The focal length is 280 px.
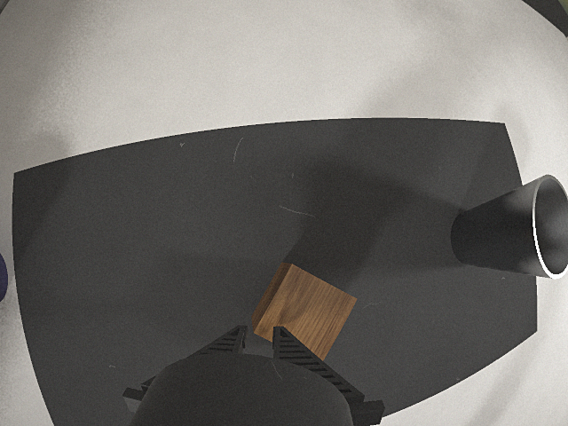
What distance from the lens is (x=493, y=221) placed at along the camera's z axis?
0.178 metres

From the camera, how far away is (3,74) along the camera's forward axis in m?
0.195

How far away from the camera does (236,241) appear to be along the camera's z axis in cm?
21.0

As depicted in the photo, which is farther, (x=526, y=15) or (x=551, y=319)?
(x=526, y=15)

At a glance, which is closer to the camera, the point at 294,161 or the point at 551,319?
the point at 294,161

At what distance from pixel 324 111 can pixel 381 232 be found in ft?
0.379

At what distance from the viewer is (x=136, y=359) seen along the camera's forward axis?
183mm

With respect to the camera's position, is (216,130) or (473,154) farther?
(473,154)

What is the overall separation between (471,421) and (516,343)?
0.107m

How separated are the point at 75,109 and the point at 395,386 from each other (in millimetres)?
391

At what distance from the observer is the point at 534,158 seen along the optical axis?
280 mm

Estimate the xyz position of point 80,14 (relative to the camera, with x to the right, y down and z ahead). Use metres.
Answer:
(-0.247, -0.241, 0.220)

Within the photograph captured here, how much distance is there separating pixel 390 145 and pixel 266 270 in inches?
6.09

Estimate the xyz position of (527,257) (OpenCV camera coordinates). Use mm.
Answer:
(167, 31, 143)

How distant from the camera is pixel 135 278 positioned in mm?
194

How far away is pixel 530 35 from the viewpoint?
351 millimetres

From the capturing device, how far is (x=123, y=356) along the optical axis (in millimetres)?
182
